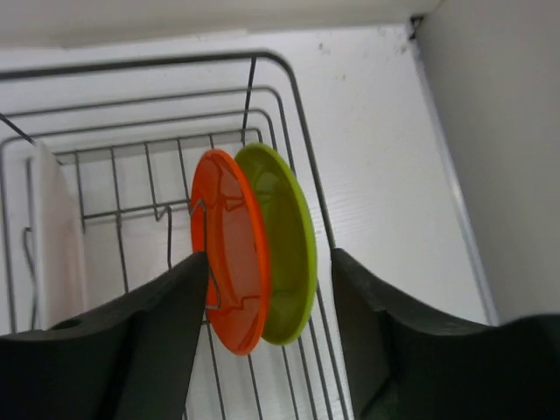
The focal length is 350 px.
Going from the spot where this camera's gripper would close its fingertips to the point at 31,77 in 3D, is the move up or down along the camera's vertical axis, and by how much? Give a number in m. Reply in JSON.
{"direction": "up", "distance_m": 0.109}

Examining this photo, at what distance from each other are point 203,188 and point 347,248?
0.527 feet

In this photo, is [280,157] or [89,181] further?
[89,181]

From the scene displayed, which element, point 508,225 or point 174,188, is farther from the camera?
point 508,225

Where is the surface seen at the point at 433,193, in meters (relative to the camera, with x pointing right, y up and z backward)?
(0.169, 0.021, -0.383)

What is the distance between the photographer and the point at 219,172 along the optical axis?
0.807 ft

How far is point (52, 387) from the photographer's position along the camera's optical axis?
53 millimetres

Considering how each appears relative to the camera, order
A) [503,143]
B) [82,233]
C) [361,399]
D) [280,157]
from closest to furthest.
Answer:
[361,399], [280,157], [82,233], [503,143]

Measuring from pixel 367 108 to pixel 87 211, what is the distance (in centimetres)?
30.7

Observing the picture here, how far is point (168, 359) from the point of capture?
0.094 metres

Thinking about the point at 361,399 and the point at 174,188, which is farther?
the point at 174,188

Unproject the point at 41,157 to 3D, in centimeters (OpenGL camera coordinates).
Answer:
(-12.7, 2.9, -18.0)

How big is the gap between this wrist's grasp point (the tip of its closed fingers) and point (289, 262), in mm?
80

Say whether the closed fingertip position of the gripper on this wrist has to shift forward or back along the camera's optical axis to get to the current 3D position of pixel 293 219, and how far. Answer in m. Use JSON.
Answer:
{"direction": "forward", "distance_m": 0.074}

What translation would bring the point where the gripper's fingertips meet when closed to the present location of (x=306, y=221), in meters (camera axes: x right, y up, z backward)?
(0.020, 0.014, -0.056)

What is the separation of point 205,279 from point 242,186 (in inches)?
3.27

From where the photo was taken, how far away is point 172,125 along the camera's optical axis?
0.346m

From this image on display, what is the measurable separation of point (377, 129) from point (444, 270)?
17.1 cm

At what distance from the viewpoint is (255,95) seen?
1.207 feet

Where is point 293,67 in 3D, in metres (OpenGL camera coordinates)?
(0.013, 0.160, -0.381)

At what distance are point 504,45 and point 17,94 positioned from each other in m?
0.483

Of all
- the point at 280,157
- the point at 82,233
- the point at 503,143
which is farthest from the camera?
the point at 503,143

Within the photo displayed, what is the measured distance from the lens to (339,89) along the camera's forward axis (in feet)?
1.265

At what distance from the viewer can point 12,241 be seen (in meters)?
0.307

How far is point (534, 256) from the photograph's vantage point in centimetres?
35.3

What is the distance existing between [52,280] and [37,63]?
29.2 centimetres

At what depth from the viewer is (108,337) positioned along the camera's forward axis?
0.064 m
